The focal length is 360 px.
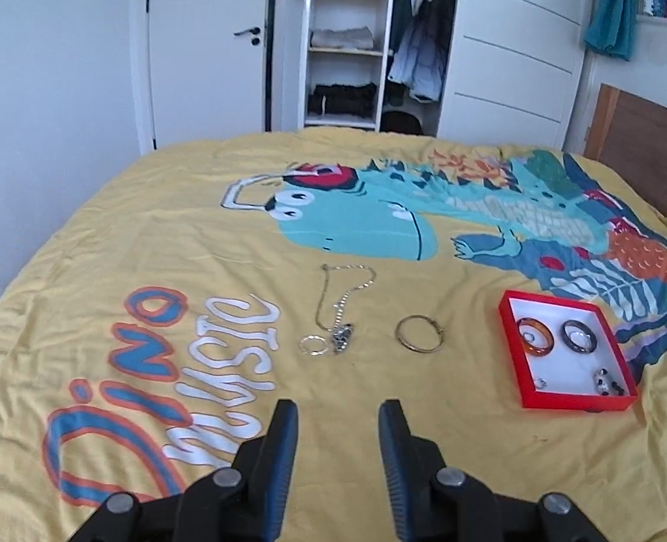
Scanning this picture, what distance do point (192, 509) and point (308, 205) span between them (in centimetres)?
75.9

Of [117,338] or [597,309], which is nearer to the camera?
[117,338]

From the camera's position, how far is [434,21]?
1.351 meters

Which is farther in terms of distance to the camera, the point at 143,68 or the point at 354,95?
the point at 143,68

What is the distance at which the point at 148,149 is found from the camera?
2.168 meters

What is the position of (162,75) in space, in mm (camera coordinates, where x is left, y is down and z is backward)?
(1084, -1286, -1878)

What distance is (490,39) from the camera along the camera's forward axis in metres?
1.321

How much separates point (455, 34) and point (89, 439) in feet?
6.013

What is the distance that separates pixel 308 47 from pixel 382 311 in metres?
1.390

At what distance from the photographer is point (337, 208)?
791 mm

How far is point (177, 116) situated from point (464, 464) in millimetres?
2390

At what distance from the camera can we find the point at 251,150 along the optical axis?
1136 mm

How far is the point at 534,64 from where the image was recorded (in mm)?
1366

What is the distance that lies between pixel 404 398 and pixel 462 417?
3.02 inches

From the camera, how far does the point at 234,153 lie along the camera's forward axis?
3.630 feet

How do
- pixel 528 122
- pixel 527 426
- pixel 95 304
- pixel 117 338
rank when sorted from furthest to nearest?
pixel 528 122 → pixel 95 304 → pixel 117 338 → pixel 527 426

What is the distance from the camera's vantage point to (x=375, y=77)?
167.7 centimetres

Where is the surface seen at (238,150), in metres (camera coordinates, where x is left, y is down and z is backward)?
(0.315, -0.407, -1.130)

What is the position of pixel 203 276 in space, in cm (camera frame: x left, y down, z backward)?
(21.1, 0.6, -56.1)

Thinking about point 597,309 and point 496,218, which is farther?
point 496,218

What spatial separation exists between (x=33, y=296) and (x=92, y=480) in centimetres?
42.9

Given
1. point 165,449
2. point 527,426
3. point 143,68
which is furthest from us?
point 143,68

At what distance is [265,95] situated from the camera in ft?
6.288
